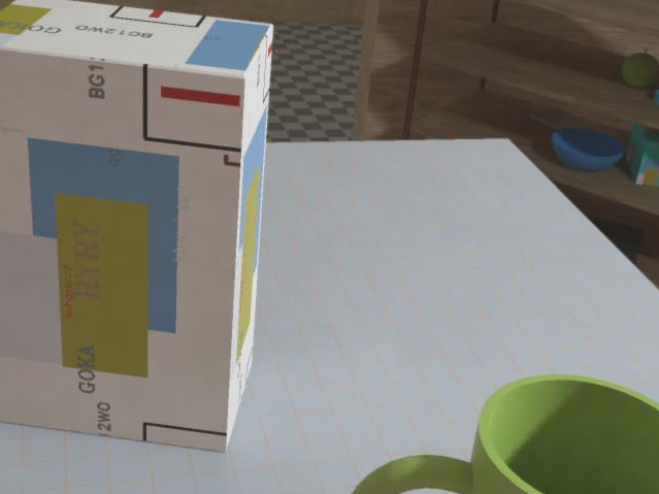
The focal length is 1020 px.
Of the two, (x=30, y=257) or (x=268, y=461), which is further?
(x=268, y=461)

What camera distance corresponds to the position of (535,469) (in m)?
0.337

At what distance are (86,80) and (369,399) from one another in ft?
0.640

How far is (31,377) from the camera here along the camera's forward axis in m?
0.408

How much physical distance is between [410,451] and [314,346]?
0.084 metres

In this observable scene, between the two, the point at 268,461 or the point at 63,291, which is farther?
the point at 268,461

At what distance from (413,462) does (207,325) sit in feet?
0.391

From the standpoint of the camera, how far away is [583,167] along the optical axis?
5.589 feet

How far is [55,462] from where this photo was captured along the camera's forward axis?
0.402 metres

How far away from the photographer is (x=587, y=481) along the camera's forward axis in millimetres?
336

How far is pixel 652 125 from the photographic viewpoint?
5.185 ft

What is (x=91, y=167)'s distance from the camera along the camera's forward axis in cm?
36.1

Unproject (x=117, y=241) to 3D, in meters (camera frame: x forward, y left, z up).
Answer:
(0.374, 0.078, 0.002)

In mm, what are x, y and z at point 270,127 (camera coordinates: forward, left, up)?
(2884, 166, 338)

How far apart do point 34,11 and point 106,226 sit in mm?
86

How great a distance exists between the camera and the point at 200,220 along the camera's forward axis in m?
0.366
